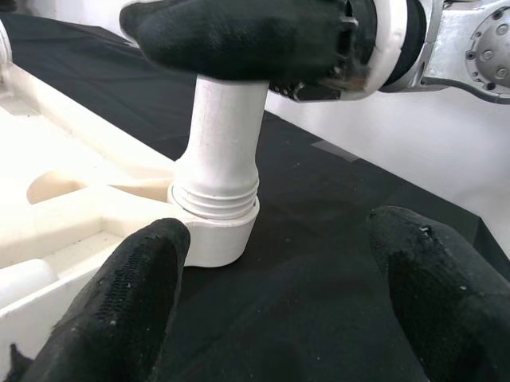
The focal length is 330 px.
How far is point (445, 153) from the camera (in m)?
0.377
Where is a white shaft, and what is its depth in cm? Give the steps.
Position in the image: (217, 178)
Edge pixels: (188, 145), (255, 152)
Size in the image = sqrt((255 - 188)^2 + (152 - 145)^2) = 67 px
Physical size: about 3.7 cm
Depth = focal length * physical size / size in the image = 330 * 3.7 / 67 = 18.2 cm
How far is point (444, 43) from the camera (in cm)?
18.2
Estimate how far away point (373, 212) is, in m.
0.102
